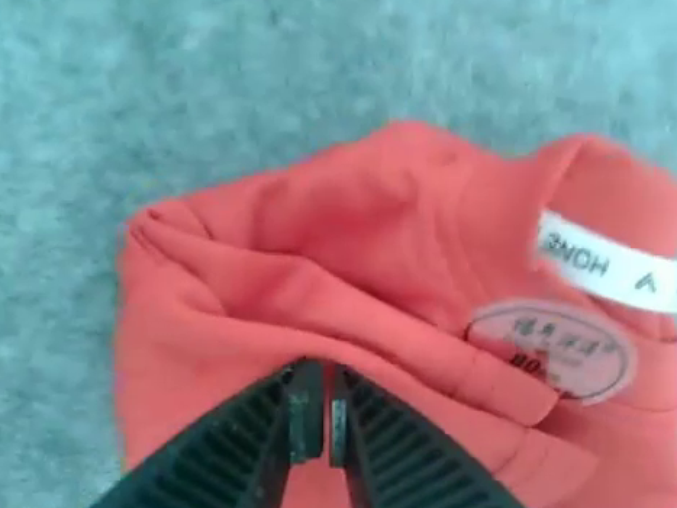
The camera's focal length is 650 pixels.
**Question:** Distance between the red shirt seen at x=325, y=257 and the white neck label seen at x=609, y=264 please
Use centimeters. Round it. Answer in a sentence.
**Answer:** The real-world distance between the red shirt seen at x=325, y=257 and the white neck label seen at x=609, y=264 is approximately 6 cm.

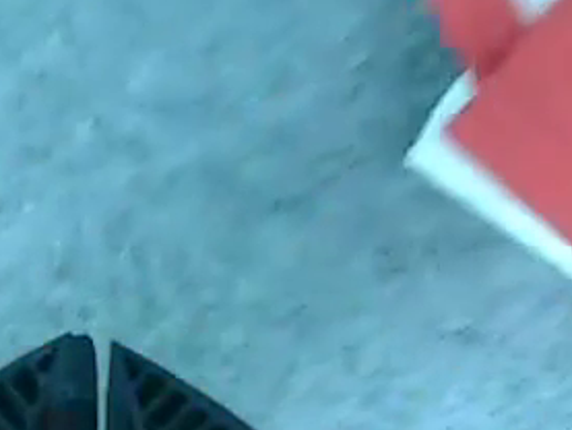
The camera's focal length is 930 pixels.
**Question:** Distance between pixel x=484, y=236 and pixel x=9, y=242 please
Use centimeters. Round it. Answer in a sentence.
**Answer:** The real-world distance between pixel x=484, y=236 and pixel x=9, y=242 is approximately 12 cm.

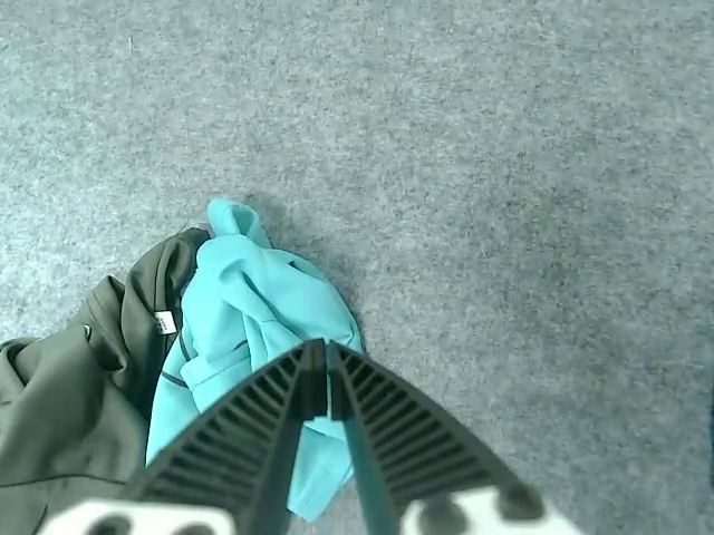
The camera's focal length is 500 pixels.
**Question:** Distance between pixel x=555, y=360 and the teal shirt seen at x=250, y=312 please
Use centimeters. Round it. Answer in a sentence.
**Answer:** The real-world distance between pixel x=555, y=360 and the teal shirt seen at x=250, y=312 is approximately 18 cm.

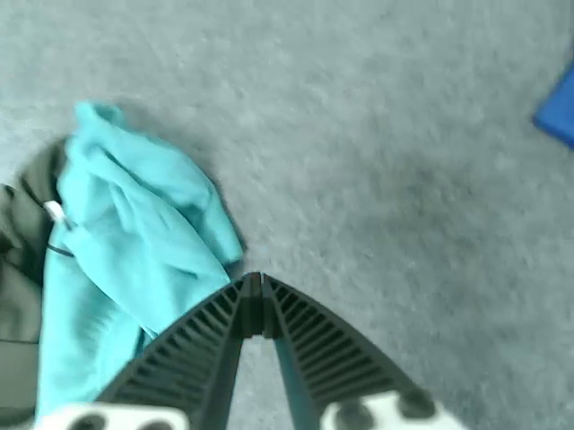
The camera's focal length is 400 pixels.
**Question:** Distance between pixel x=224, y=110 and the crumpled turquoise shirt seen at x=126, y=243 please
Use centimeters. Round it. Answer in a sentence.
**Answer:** The real-world distance between pixel x=224, y=110 and the crumpled turquoise shirt seen at x=126, y=243 is approximately 13 cm.

